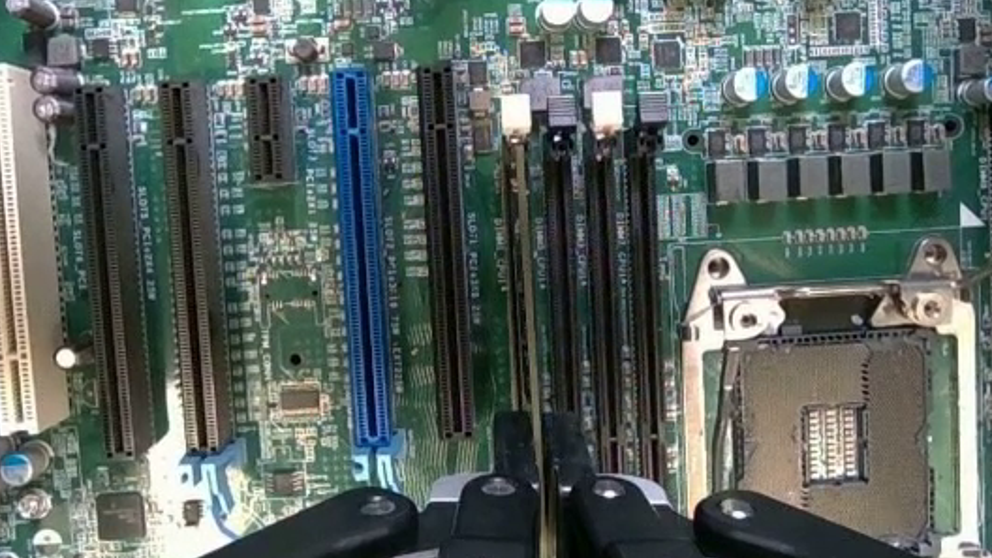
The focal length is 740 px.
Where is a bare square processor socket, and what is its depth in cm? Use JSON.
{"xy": [835, 423], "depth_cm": 18.8}
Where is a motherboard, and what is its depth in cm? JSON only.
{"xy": [310, 247], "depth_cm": 18.6}
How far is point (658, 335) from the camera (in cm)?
18.5
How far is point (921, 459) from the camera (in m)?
0.189
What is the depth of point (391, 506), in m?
0.103
